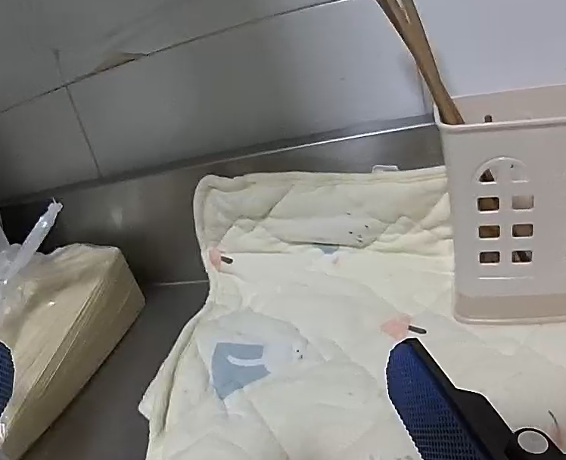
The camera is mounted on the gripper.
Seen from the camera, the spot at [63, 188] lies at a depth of 47 cm.
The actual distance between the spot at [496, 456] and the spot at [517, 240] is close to 23 cm.
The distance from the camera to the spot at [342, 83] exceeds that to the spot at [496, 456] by 30 cm.
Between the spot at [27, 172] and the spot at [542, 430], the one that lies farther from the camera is the spot at [27, 172].
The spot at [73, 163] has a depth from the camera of 46 cm.
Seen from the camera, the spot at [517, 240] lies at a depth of 27 cm.
